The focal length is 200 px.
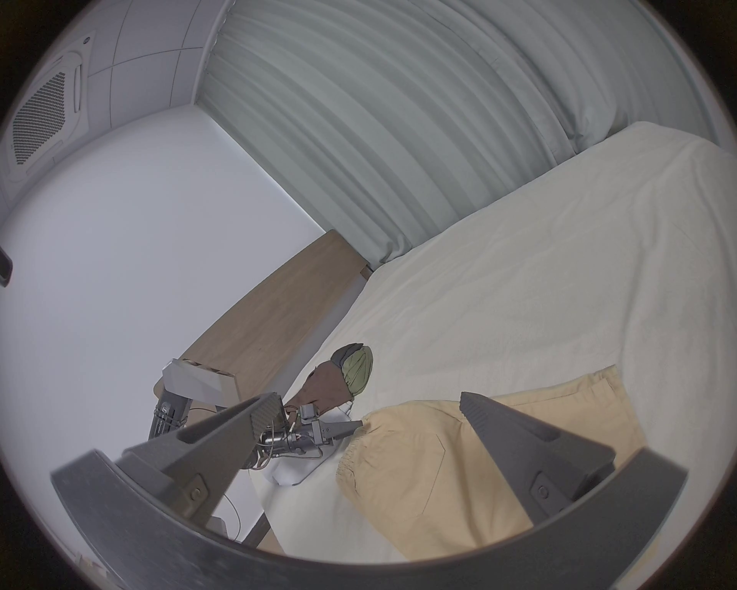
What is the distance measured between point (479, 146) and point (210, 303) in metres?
1.585

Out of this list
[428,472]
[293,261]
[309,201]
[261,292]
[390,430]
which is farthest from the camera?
[309,201]

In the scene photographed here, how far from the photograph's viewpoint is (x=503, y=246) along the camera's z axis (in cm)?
53.4

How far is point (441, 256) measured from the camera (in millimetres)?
841

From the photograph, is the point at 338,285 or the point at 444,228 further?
the point at 338,285

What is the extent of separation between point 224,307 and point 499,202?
59.76 inches

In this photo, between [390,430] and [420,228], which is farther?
[420,228]

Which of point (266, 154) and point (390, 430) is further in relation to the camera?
point (266, 154)

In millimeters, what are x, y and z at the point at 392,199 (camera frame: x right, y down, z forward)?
(155, -608, 1178)

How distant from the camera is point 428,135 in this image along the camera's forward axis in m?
0.825

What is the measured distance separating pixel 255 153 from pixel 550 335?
6.380 ft

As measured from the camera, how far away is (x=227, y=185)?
1.130 metres

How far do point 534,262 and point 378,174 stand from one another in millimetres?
1047

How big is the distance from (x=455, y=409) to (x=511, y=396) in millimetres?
89

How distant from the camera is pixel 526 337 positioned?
278 mm

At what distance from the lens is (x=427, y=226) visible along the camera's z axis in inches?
47.06

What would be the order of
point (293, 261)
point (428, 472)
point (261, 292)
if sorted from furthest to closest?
1. point (293, 261)
2. point (261, 292)
3. point (428, 472)

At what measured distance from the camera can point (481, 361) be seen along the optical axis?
0.319 meters

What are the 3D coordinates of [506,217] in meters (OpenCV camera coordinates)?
(0.541, -0.302, 0.648)

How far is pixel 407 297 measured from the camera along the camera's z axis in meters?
0.763

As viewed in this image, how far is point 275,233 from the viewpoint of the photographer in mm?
1260

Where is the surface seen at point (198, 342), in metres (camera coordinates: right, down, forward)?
(-0.803, 0.221, 0.754)

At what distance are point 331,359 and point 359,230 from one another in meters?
0.982
